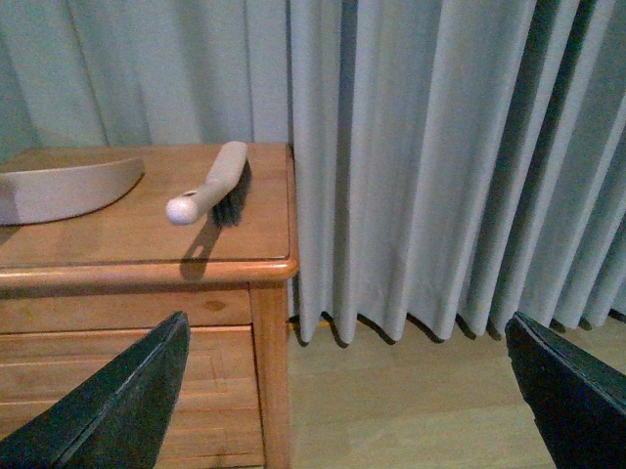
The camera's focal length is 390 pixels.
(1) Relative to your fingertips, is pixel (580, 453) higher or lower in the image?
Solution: lower
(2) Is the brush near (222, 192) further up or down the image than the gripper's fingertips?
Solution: up
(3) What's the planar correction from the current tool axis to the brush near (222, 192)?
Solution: left 10.9 cm / down 10.1 cm
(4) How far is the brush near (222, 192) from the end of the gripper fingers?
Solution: around 35.3 cm
